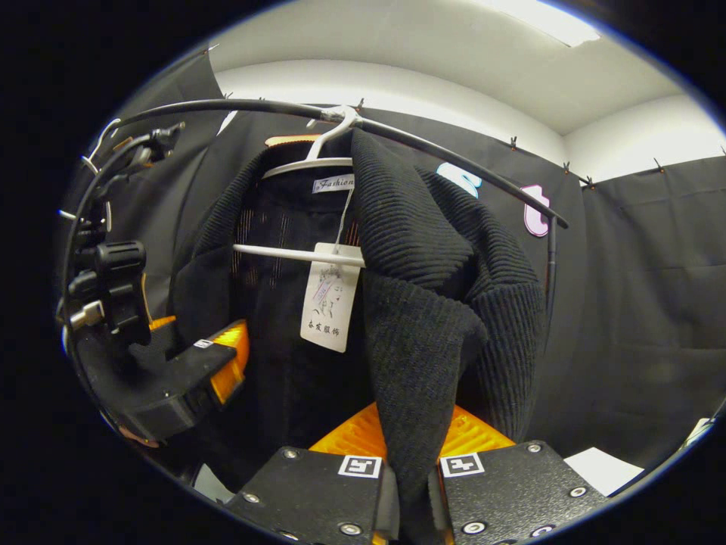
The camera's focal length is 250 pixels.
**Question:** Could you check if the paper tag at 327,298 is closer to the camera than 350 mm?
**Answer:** Yes

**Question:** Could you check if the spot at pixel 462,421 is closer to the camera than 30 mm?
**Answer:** No

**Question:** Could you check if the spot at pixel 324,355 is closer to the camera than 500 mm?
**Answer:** Yes

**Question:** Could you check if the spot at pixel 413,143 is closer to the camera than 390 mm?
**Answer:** Yes

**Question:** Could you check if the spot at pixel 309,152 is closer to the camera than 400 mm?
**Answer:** Yes

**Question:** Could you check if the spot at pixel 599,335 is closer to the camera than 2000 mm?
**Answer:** Yes

